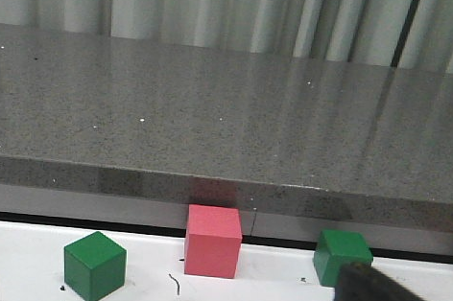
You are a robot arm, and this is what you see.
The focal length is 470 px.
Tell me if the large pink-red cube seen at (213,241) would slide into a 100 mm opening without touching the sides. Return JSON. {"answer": true}
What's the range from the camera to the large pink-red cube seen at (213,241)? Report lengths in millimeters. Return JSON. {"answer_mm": 520}
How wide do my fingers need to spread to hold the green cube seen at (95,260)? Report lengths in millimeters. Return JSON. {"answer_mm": 72}
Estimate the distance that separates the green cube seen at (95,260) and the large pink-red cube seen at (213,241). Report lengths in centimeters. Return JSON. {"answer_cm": 13.1}
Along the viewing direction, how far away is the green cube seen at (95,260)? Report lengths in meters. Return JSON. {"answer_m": 0.479}
